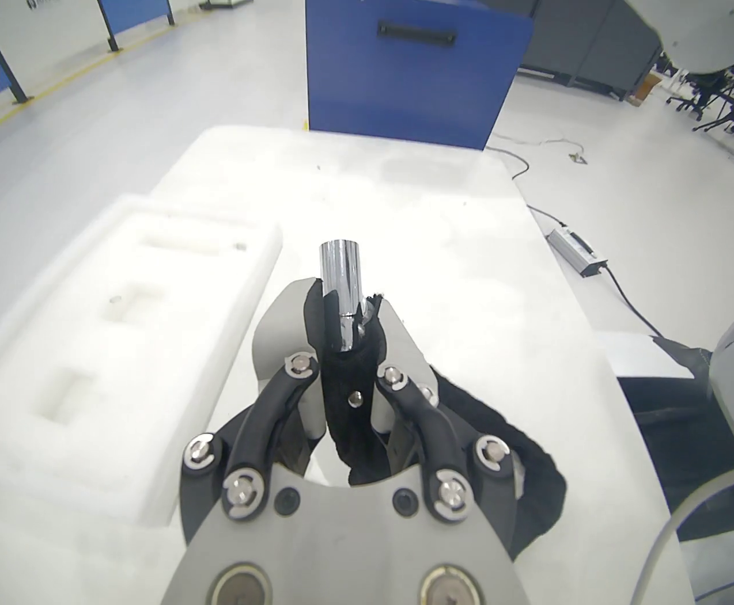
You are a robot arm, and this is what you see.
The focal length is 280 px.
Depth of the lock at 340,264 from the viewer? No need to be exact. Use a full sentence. The lock at 340,264 sits 0.12 m from the camera.
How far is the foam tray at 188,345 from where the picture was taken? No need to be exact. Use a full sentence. The foam tray at 188,345 sits 0.22 m from the camera.
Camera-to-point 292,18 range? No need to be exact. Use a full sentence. The photo places point 292,18 at a depth of 3.78 m.
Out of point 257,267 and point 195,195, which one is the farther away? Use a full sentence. Comparing point 257,267 with point 195,195, the object at greater depth is point 195,195.
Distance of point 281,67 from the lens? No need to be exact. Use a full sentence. The camera depth at point 281,67 is 2.55 m.
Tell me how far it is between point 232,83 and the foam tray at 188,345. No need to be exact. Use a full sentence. The direct distance between point 232,83 and the foam tray at 188,345 works out to 2.96 m.
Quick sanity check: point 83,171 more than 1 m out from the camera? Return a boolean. true
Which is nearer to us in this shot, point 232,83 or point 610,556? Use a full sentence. Of point 232,83 and point 610,556, the one in front from the camera's view is point 610,556.
